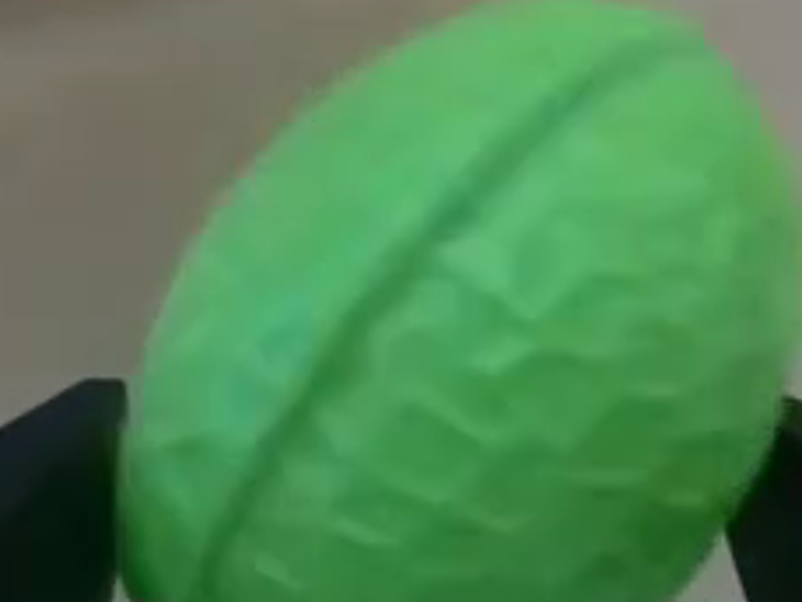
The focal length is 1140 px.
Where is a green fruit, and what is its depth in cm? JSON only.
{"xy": [478, 327], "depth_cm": 7.8}
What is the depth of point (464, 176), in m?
0.080
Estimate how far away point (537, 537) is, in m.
0.081
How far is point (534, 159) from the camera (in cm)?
8.0
